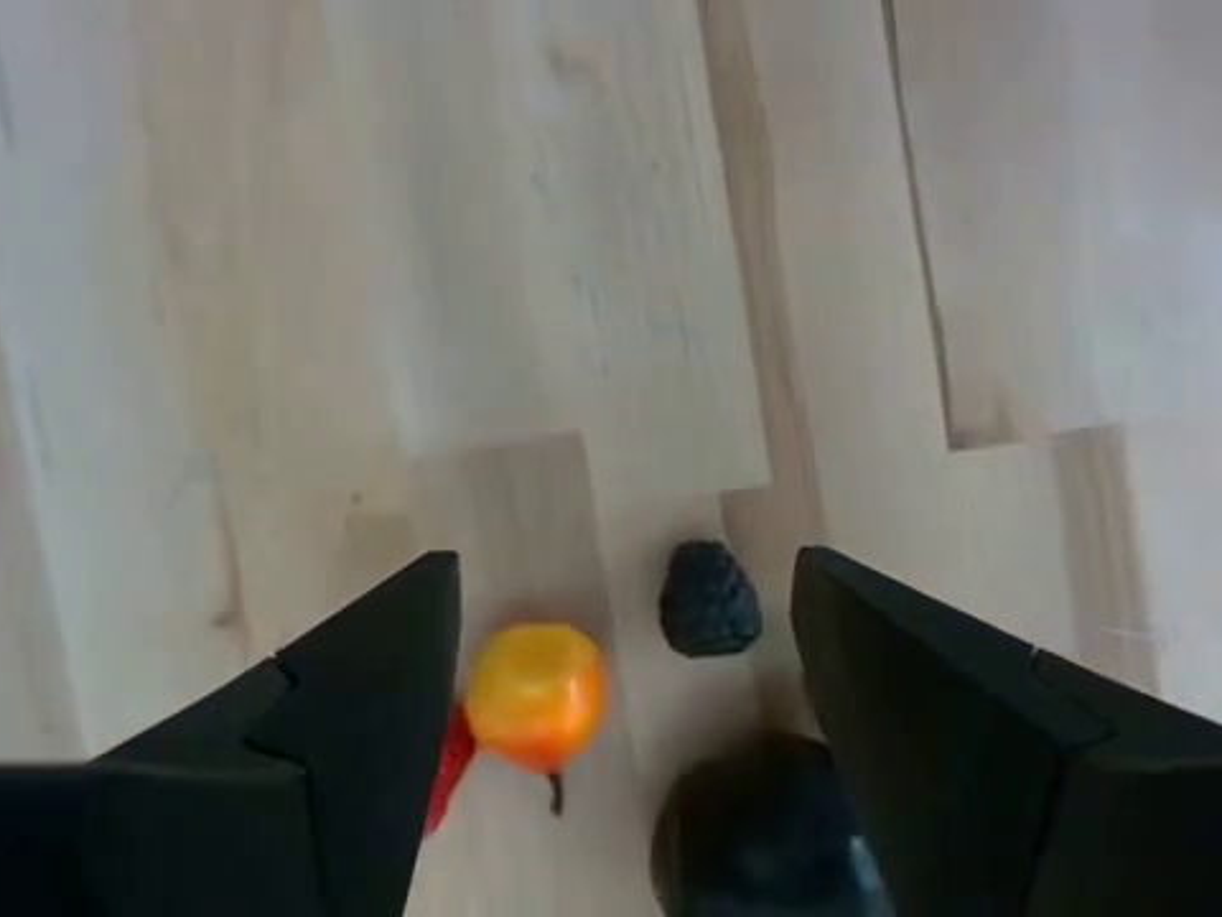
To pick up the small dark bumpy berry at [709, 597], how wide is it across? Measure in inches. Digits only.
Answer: 1
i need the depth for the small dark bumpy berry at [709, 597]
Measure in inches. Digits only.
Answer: 7
